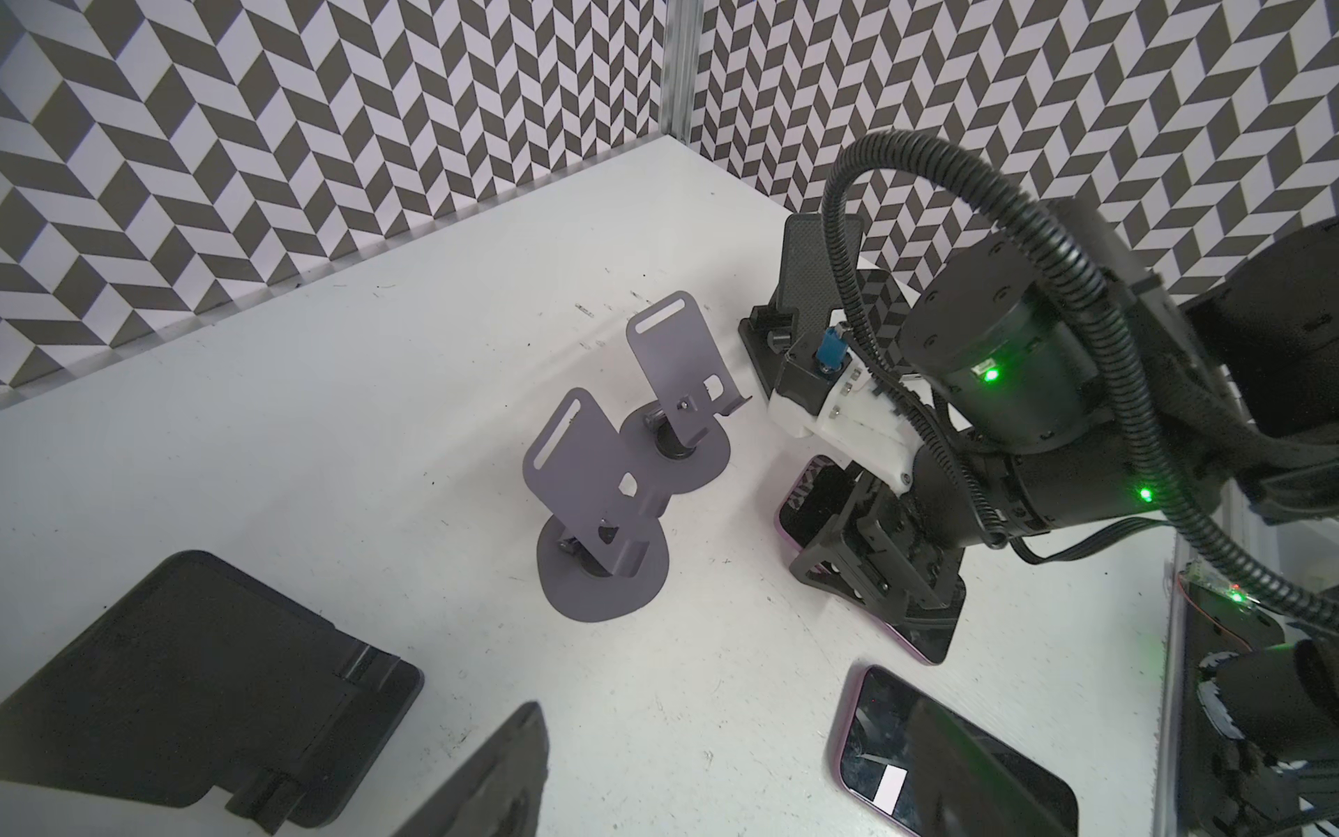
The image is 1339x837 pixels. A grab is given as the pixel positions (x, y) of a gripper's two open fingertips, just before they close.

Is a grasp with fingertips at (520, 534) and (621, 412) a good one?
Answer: Yes

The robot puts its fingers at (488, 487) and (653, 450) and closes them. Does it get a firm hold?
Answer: No

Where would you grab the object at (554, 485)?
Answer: [[528, 523], [618, 421]]

